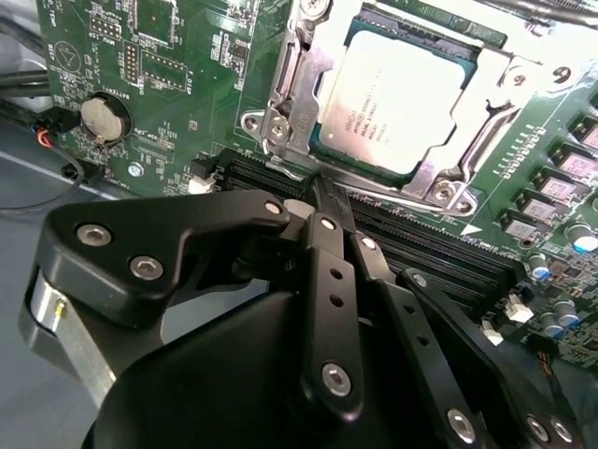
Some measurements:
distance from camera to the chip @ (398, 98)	0.13 metres.
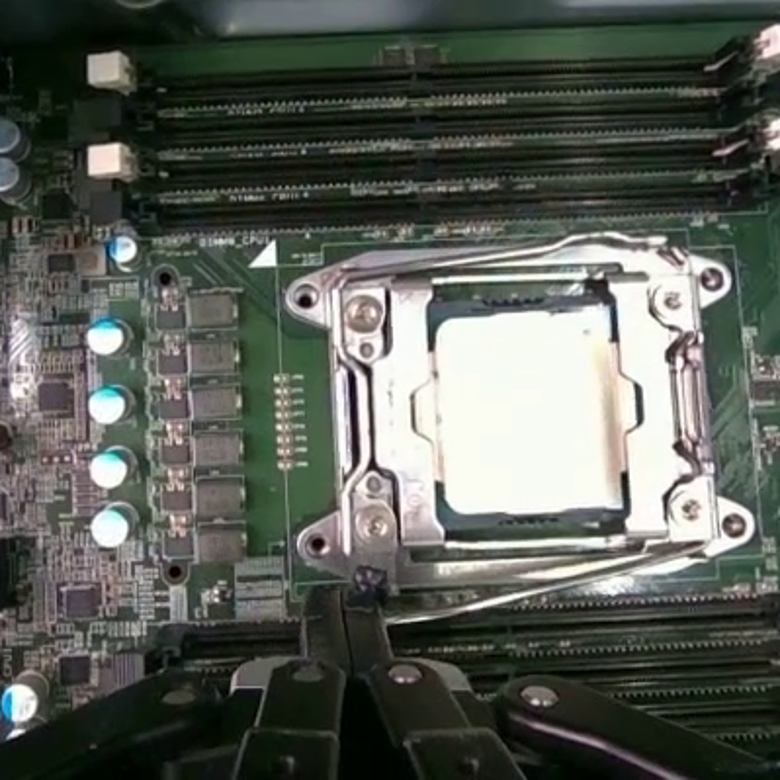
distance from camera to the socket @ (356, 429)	0.17 metres.
